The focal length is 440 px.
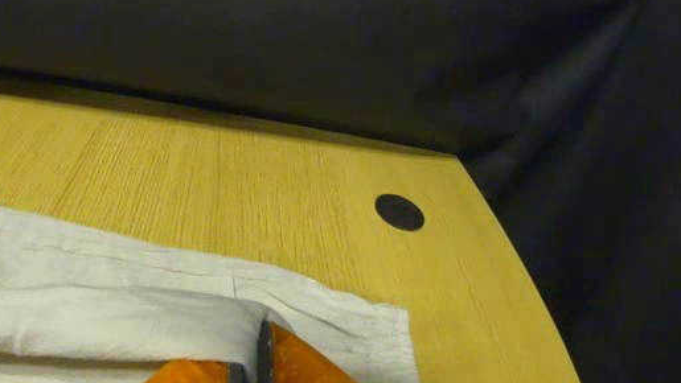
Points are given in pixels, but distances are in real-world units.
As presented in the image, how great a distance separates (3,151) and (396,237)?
0.36 meters

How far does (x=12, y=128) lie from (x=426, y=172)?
1.469 ft

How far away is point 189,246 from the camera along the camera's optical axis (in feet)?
0.93

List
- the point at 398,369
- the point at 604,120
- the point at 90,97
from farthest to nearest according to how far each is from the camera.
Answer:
the point at 604,120 > the point at 90,97 > the point at 398,369

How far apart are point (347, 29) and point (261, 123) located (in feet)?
0.49

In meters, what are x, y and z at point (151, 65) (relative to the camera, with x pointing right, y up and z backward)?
(-0.180, 0.139, -0.363)

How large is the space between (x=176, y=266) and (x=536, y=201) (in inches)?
22.08

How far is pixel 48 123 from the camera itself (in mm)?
320

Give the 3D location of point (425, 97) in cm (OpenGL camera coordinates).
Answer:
(10.0, 11.9, -46.7)

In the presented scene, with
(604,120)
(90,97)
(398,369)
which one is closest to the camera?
(398,369)

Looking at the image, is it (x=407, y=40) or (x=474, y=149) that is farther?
(x=474, y=149)

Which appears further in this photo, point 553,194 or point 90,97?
point 553,194

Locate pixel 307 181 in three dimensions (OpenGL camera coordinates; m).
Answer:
(-0.031, 0.010, -0.402)

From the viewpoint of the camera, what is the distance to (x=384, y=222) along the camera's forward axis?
0.39m

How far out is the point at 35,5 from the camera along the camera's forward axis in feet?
0.91

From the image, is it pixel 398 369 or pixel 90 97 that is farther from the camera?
pixel 90 97

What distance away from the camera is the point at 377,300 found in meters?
0.31

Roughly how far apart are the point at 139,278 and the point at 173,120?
8.68 inches

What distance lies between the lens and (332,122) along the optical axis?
18.46 inches

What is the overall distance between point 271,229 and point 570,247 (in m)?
0.52

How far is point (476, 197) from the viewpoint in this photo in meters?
0.49

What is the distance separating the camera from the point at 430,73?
0.44 meters

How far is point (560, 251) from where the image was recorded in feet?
2.04
